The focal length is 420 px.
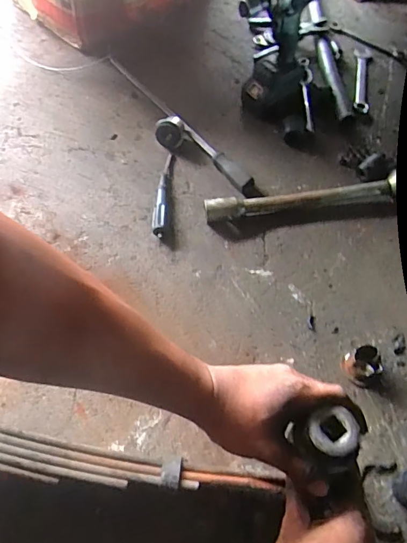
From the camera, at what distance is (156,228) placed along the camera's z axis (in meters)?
0.70

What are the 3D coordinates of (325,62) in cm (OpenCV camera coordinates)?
(27.7, -47.4, 94.7)

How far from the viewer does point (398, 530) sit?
1.622 ft

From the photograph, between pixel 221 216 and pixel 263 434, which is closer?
pixel 263 434

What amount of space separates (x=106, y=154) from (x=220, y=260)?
0.33 meters

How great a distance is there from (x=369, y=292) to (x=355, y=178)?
0.792 ft

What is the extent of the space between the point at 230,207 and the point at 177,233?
0.10 meters

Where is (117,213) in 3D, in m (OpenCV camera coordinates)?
(-0.153, -0.103, 0.746)

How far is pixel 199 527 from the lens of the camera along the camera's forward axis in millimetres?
498

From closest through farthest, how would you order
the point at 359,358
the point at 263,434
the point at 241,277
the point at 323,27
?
the point at 263,434 → the point at 359,358 → the point at 241,277 → the point at 323,27

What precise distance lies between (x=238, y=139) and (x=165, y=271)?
1.163 ft

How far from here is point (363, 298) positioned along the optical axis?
659 millimetres

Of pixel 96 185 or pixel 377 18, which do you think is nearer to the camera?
pixel 96 185

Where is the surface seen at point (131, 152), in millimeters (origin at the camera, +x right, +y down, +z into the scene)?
(-142, -236, 826)

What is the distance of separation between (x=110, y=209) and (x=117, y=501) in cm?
46.5

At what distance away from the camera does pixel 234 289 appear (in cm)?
66.3

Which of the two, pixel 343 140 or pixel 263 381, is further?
pixel 343 140

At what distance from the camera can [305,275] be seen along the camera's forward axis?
0.67 meters

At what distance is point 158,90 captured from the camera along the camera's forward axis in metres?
0.99

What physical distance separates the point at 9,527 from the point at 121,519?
0.437 feet

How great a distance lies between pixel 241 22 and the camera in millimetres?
1054

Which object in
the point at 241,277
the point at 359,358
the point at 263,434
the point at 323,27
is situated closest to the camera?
the point at 263,434

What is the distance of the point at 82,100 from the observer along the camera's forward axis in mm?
913
